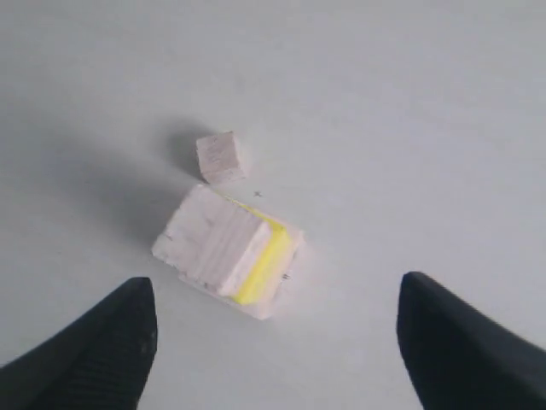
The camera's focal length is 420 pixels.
- Tell me the distance from the viewpoint to the small wood cube seen at [218, 151]. Round it.
- Its depth is about 42 centimetres.
- The small wood cube seen at [218, 151] sideways from the fingers: how far? Round it.
- About 5 centimetres to the left.
